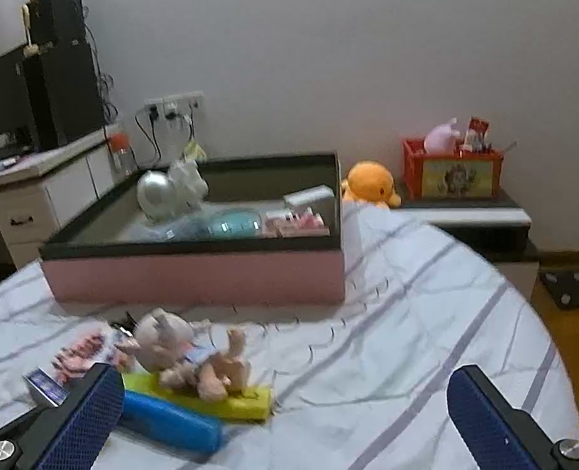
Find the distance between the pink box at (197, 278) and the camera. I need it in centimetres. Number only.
30.1

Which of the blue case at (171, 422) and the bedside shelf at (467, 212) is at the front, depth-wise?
blue case

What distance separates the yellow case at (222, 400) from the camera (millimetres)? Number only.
204

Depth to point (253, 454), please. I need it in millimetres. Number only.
181

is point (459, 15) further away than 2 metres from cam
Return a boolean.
false

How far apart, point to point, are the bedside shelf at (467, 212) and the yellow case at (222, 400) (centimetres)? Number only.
111.3

